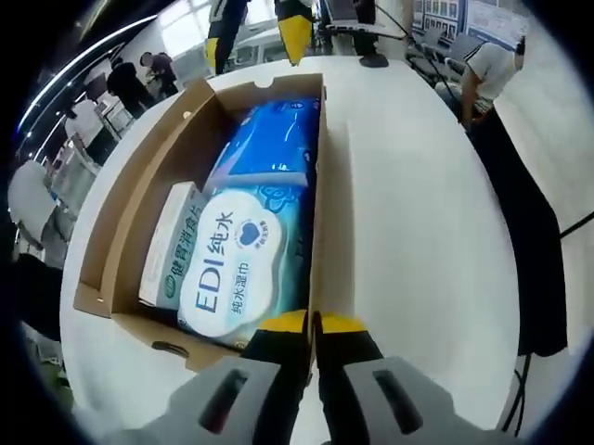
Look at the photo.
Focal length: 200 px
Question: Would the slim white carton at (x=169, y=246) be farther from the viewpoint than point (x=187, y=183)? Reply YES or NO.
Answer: NO

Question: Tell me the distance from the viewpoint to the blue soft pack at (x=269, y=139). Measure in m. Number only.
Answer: 0.17

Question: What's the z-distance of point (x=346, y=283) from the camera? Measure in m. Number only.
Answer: 0.17

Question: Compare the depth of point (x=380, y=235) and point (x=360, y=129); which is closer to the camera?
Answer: point (x=380, y=235)

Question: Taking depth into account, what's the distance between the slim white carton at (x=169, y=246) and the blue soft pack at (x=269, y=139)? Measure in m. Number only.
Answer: 0.13

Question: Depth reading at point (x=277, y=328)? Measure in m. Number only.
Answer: 0.08

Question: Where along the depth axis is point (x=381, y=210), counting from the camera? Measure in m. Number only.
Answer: 0.20

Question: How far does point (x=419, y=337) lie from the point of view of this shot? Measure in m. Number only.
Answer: 0.14

